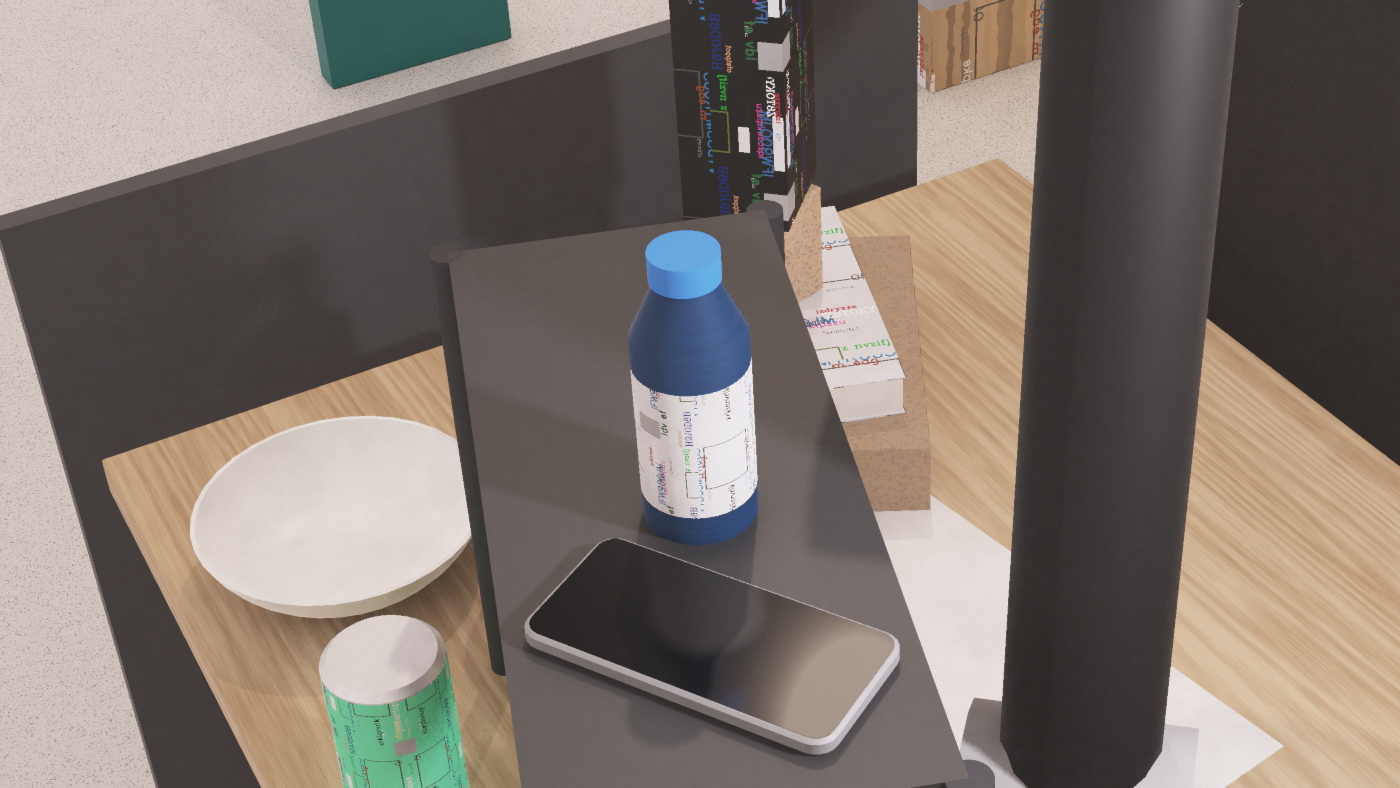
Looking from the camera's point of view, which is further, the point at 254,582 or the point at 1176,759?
the point at 254,582

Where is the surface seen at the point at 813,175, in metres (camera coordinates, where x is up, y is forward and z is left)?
(0.140, 1.428, -0.073)

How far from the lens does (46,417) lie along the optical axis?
9.054 feet

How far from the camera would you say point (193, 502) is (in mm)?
1454

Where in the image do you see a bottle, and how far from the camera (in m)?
(693, 396), 0.899 m

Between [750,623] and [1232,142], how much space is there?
807 mm

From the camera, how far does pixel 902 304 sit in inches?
59.10

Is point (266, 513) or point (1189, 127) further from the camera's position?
point (266, 513)

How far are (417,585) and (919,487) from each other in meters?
0.319

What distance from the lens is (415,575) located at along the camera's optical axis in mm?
1376

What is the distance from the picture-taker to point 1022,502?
93.2 centimetres

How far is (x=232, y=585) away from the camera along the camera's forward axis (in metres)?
1.316

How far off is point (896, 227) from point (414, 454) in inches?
17.30

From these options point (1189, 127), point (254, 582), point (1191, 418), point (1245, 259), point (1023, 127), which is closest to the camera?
point (1189, 127)

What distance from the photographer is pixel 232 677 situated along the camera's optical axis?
4.328ft

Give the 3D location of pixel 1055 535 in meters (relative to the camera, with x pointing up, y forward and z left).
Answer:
(-0.058, 0.918, -0.146)

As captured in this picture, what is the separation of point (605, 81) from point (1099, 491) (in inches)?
34.51

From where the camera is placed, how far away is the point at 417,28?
340.3 cm
